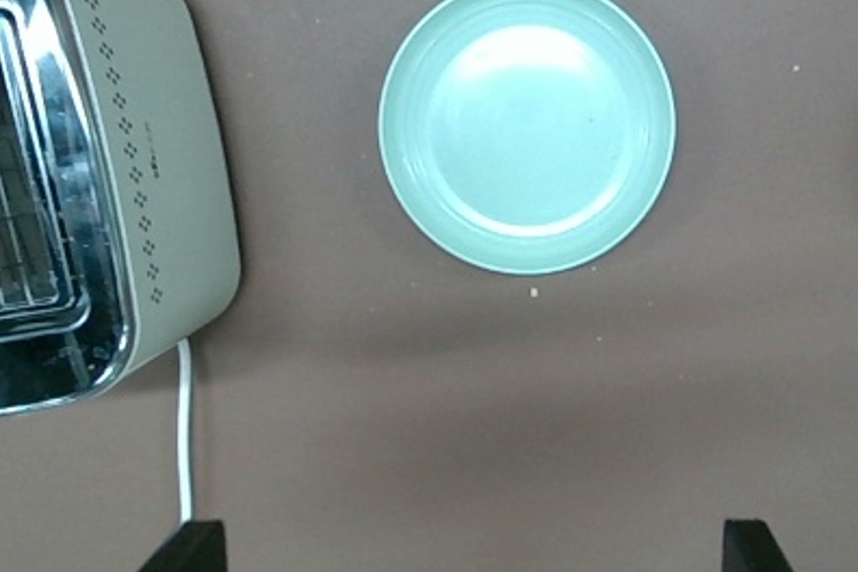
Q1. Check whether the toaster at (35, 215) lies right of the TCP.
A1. no

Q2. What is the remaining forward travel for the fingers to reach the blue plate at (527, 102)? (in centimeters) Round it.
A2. 42 cm

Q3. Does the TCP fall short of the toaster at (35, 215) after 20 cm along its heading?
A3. yes

